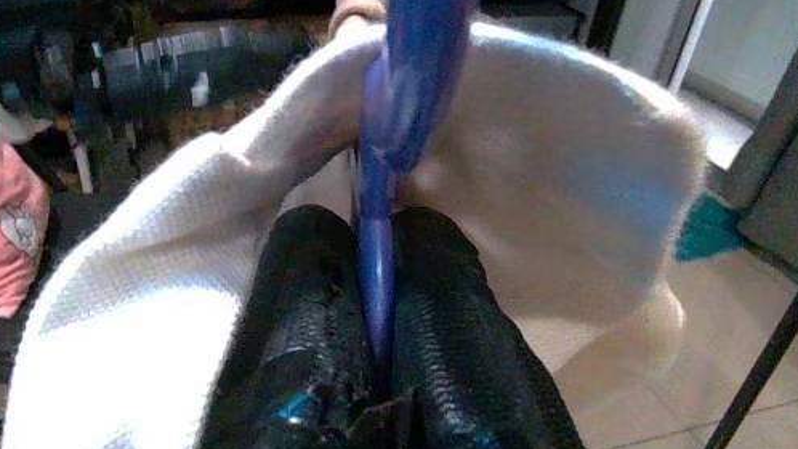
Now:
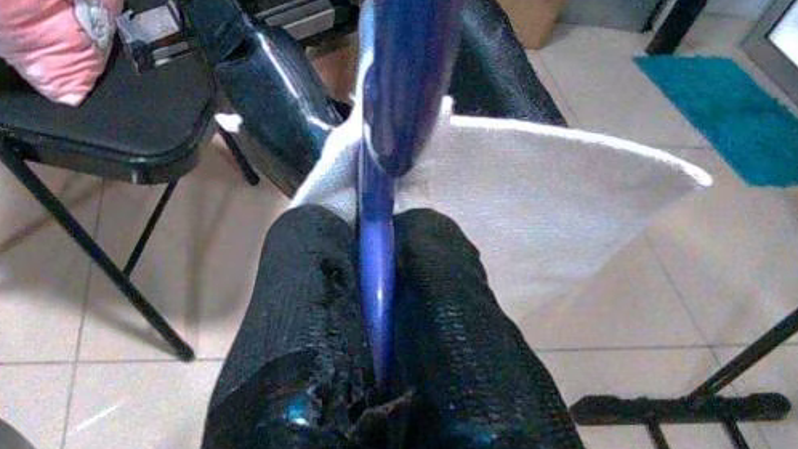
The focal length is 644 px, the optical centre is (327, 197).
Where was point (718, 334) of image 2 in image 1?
[692, 414]
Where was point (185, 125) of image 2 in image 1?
hidden
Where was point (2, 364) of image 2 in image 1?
out of view
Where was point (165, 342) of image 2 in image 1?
out of view
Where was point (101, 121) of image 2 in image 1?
hidden
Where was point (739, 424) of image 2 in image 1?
out of view
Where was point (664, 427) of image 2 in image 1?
out of view
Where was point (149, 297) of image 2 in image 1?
out of view
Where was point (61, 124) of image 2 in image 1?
out of view
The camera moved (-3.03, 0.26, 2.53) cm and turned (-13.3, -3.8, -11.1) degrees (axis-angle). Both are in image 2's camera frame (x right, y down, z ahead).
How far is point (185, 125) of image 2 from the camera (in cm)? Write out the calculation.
Same point in image 1: hidden, so can't triangulate
Depth by eye ≈ 81.3 cm
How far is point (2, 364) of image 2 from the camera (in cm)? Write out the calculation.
Same point in image 1: out of view, so can't triangulate
Depth by eye ≈ 93.6 cm
